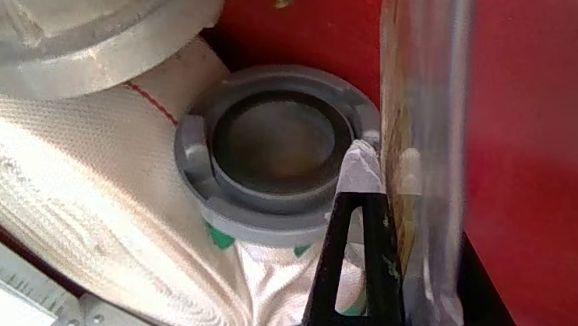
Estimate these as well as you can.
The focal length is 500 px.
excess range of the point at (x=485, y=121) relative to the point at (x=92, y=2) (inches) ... 3.2
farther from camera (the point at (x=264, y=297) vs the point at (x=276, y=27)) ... point at (x=264, y=297)
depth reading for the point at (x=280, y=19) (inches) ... 10.4
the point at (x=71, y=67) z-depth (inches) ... 6.5
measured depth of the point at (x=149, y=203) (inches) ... 9.7
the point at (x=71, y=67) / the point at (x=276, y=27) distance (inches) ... 5.1
